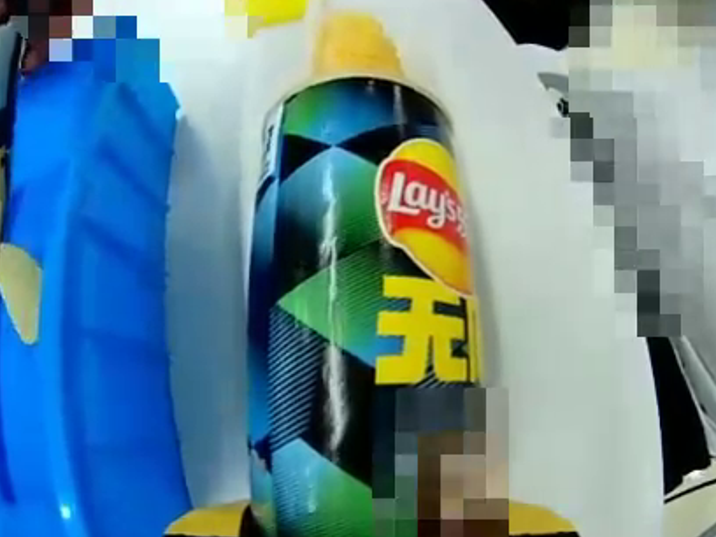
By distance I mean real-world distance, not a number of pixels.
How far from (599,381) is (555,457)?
0.128 feet

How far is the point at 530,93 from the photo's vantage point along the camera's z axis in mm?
189

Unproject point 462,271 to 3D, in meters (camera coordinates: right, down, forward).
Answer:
(0.026, 0.000, 0.091)

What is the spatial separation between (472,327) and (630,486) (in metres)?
0.128

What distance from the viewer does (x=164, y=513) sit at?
0.097 metres

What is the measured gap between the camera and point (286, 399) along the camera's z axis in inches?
2.94

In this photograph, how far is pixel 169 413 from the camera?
0.128 m

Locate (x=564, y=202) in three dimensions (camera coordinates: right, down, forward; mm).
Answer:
(100, -36, 162)

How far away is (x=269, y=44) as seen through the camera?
0.209 m

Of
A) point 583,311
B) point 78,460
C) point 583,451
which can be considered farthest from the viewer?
point 583,311

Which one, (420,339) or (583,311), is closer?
(420,339)

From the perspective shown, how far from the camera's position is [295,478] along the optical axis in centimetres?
6.8

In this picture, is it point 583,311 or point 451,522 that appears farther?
point 583,311

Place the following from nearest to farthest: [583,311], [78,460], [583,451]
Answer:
1. [78,460]
2. [583,451]
3. [583,311]

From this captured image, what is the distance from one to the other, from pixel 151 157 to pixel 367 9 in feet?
0.597

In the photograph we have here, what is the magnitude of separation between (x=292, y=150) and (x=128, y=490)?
0.112 meters

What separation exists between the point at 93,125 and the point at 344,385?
117 mm

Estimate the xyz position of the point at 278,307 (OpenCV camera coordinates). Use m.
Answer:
(-0.018, 0.009, 0.082)

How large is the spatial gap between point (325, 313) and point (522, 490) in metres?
0.113

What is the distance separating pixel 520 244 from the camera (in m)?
0.154

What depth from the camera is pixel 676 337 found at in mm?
182

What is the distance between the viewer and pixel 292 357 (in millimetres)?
77

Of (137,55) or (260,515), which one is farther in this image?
(137,55)
